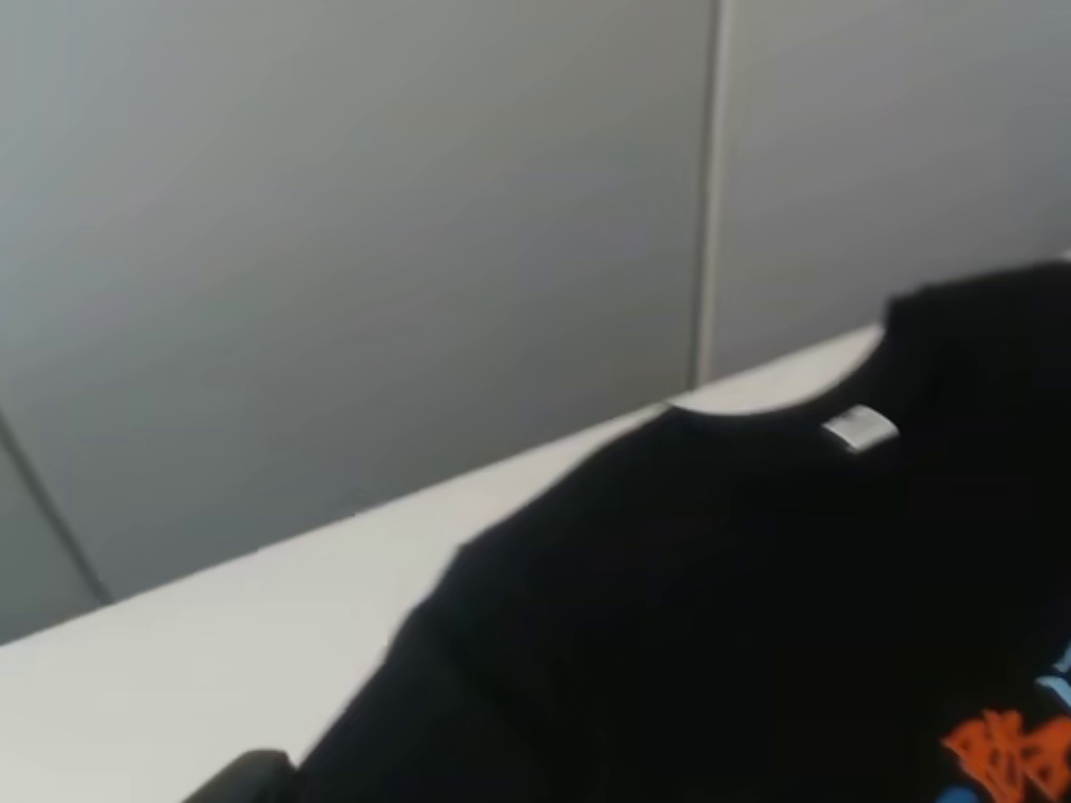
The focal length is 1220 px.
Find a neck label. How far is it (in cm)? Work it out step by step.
Location: (864, 426)
Opposite edges: (840, 441), (884, 416)
Apparent size = √((884 − 840)² + (441 − 416)²) = 51 px
True size ≈ 2.4 cm
Depth = focal length × true size ÷ apparent size = 1220 × 2.4 ÷ 51 = 57.4 cm
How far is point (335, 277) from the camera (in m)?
0.601
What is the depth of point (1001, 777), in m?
0.475
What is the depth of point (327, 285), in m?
0.602
